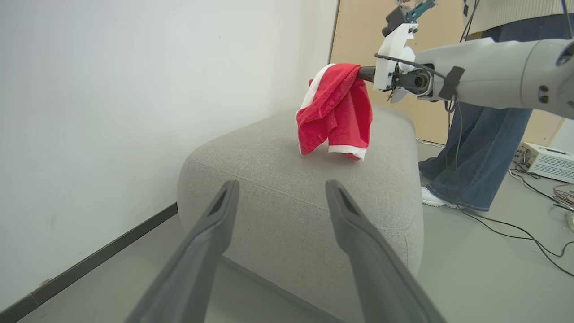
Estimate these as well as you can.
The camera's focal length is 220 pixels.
<question>how far between the point at 298,43 and the point at 264,169
Report lengths in m. Just the number.</question>
<answer>1.139</answer>
<question>From this vantage point, how far off is the point at 83,86? Report lengths in m. Just the number.</question>
<answer>0.448</answer>
<question>How far does the point at 345,118 lie from the point of view of this shot? Report lengths in m. Just the number.</question>
<answer>0.425</answer>
<question>Which is nearest the camera out of the point at 432,189 and the point at 409,160?</question>
<answer>point at 409,160</answer>
<question>Distance, the point at 83,86 to the point at 345,118? Report lengths in m. Just the number.</question>
<answer>0.562</answer>
<question>Please tell me the depth of the point at 371,37 as seen from the camera. Report lengths in m. Just the number.</question>
<answer>1.616</answer>
